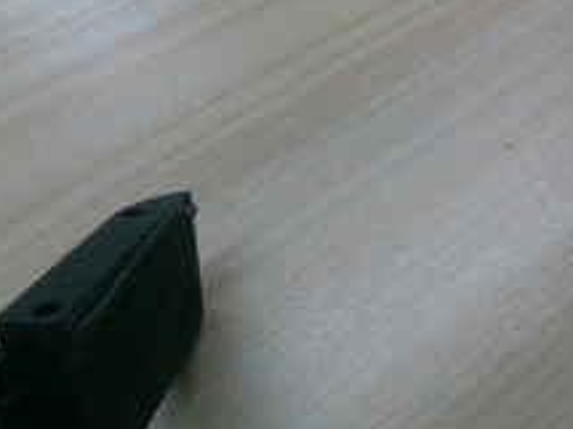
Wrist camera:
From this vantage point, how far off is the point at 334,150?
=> 120 millimetres
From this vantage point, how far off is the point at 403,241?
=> 109 millimetres
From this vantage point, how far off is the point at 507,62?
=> 124 millimetres
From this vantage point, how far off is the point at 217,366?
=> 104 millimetres
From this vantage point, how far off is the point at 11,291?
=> 116 millimetres
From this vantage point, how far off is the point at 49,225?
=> 121 millimetres
